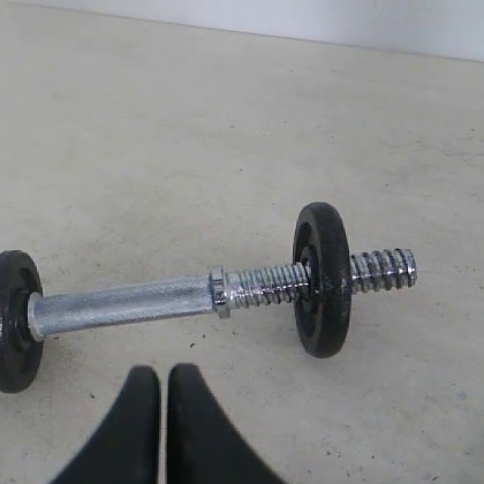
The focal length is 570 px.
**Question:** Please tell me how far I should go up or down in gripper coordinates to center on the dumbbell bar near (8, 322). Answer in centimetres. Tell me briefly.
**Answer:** You'd move 8.5 centimeters down.

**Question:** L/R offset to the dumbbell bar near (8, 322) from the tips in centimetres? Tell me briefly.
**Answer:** Approximately 9.0 centimeters left.

